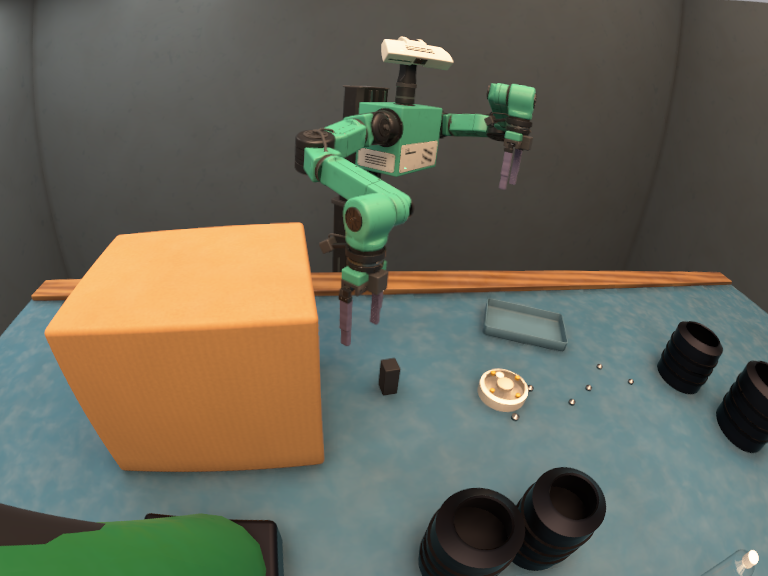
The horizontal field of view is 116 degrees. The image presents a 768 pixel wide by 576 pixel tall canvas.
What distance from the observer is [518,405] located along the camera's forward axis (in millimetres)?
697

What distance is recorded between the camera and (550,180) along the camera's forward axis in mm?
2451

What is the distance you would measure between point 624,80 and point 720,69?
0.824 metres

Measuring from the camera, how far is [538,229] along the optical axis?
2.646 m

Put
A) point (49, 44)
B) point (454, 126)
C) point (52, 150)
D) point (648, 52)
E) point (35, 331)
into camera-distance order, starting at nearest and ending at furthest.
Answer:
point (35, 331), point (454, 126), point (49, 44), point (52, 150), point (648, 52)

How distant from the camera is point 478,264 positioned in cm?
271.4

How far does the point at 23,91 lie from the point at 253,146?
1.653 m

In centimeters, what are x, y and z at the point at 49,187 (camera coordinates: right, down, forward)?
(-226.4, -68.0, 180.2)

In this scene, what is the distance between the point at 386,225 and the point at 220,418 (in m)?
0.385

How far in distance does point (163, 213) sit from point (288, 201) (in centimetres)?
82.9

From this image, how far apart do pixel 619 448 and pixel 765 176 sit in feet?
8.033

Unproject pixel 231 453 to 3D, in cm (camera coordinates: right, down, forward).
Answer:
(-23.1, 25.1, 50.6)

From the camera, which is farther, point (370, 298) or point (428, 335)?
point (370, 298)

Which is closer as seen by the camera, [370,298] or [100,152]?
[370,298]

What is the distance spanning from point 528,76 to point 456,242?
1.240 m

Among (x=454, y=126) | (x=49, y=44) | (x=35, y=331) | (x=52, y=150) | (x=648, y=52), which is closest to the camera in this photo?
(x=35, y=331)

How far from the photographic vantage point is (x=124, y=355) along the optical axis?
377mm

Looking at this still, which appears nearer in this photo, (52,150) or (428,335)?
(428,335)

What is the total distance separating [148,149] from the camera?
1.879 meters

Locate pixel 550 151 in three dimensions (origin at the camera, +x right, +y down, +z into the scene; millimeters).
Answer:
(1150, -942, 2335)

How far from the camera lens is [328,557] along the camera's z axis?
432 millimetres

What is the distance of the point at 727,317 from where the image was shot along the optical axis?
43.02 inches

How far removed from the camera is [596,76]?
2.075 meters
